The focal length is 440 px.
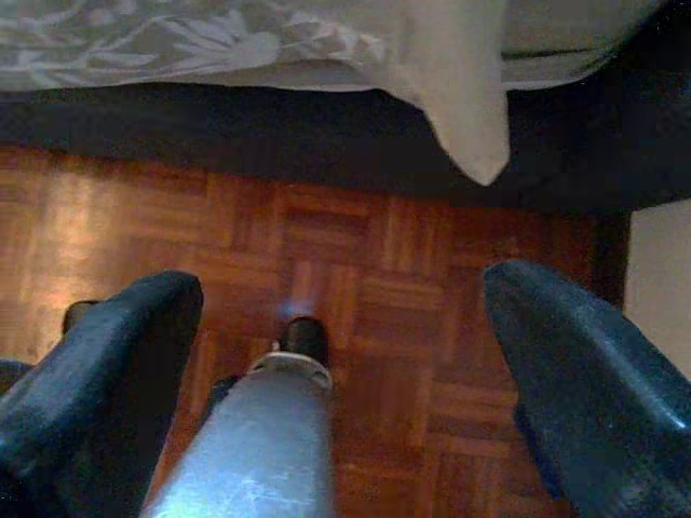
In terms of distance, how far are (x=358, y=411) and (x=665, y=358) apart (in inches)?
25.54

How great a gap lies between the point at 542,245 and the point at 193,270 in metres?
0.539

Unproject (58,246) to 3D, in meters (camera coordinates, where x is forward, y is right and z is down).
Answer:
(0.658, -0.430, -0.012)

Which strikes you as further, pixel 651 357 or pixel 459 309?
pixel 459 309

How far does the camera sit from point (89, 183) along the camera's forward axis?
26.14 inches

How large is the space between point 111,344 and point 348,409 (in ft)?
2.121

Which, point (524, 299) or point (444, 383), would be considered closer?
point (524, 299)

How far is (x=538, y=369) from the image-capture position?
83 mm

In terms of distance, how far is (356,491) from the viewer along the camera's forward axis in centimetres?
67.0

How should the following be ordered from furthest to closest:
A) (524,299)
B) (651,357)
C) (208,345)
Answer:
(208,345)
(524,299)
(651,357)

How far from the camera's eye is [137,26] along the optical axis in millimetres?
268

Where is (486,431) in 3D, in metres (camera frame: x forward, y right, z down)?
(0.675, 0.218, 0.273)

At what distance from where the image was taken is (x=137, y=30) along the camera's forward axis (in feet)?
0.892

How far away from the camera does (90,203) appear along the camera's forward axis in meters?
0.663

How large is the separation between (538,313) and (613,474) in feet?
0.091

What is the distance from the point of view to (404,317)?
0.676 metres

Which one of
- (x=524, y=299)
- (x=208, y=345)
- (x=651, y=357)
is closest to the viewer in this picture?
(x=651, y=357)

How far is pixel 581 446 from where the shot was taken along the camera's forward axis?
7.1cm

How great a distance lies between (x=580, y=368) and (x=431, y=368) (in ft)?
2.075

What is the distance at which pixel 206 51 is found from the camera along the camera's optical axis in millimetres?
297

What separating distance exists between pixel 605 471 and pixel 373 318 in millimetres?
613

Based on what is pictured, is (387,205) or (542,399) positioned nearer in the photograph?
(542,399)

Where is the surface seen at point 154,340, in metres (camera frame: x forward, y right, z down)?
(0.076, -0.033, 0.015)
